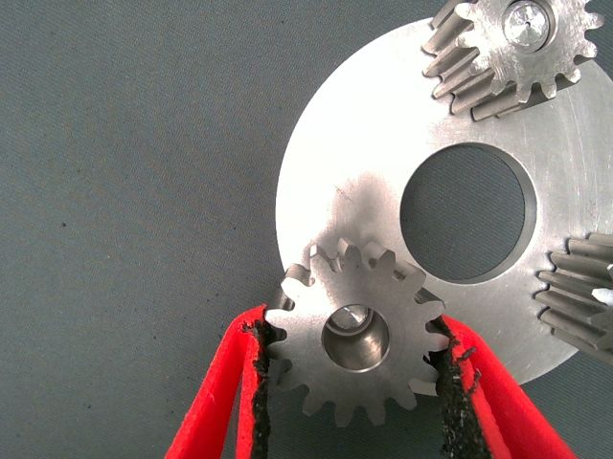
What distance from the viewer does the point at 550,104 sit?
133 millimetres

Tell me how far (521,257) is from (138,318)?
0.476 ft

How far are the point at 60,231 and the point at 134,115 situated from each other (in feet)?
0.164

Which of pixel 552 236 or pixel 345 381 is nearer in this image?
pixel 345 381

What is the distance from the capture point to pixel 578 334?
123mm

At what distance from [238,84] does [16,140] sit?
8.0 centimetres

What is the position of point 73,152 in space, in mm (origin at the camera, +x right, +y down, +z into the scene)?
(-85, -29, 131)

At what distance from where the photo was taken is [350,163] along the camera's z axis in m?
0.131

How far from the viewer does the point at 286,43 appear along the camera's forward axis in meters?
0.133

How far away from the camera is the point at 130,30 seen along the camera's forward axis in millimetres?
129

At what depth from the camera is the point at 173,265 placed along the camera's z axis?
13.8 centimetres

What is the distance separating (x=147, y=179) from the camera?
134 mm

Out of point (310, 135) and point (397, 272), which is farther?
point (310, 135)

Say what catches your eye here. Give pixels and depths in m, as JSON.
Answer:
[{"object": "smaller gear", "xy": [356, 333], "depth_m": 0.095}]

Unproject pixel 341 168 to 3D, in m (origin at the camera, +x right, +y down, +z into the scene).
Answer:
(0.010, -0.023, 0.131)

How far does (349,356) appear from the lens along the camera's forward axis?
0.289ft

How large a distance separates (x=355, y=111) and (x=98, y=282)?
4.41 inches

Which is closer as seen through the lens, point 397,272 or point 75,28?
point 397,272
